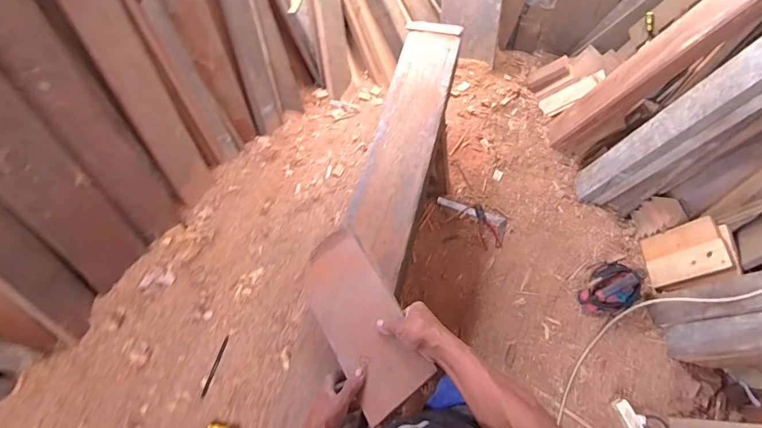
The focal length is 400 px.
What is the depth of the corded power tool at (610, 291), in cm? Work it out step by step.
Edges: (577, 295), (641, 294)
True size across the line of sight ≈ 22.9 cm
Size in pixels = √((641 - 577)² + (295 - 294)²) = 64 px
Distance = focal length × true size / size in pixels = 400 × 22.9 / 64 = 143.1 cm
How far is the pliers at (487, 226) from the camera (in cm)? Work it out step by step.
Edges: (476, 204), (496, 247)
True size across the line of sight ≈ 19.6 cm
Size in pixels = √((496 - 476)² + (247 - 204)²) = 47 px
Distance = focal length × true size / size in pixels = 400 × 19.6 / 47 = 166.8 cm
